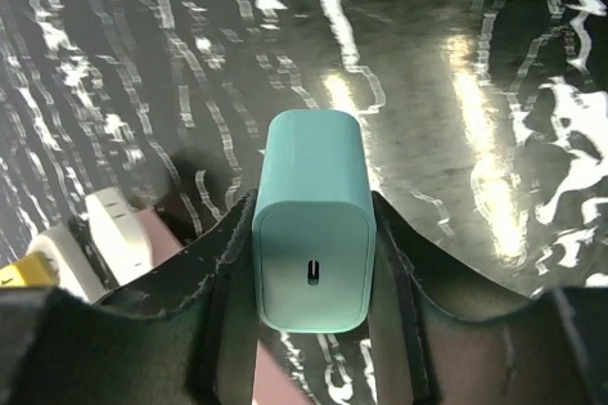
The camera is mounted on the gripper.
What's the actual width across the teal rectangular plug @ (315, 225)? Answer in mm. Approximately 26 mm
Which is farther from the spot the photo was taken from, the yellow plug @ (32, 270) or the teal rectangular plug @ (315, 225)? The yellow plug
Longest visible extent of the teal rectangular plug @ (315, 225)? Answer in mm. Approximately 58 mm
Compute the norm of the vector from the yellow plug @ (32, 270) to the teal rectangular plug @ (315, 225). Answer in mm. Approximately 453 mm
